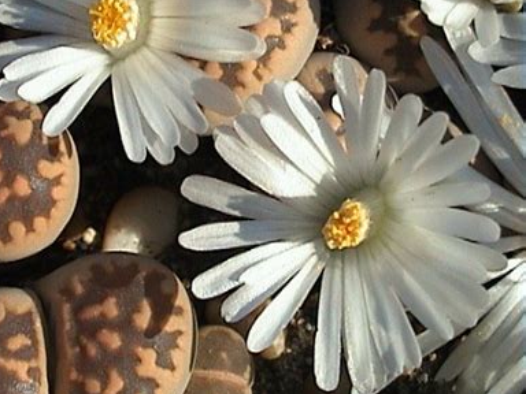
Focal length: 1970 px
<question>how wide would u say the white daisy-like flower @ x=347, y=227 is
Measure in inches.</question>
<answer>1.3 in</answer>
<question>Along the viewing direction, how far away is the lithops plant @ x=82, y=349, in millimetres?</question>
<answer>208 mm</answer>
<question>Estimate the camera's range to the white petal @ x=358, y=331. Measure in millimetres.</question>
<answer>207 mm</answer>
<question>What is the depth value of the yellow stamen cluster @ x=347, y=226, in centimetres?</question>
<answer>20.7 cm</answer>
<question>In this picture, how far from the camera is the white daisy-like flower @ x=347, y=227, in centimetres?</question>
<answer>20.7 cm</answer>
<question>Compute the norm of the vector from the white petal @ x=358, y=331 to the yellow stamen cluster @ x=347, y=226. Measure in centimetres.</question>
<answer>1.1 cm</answer>
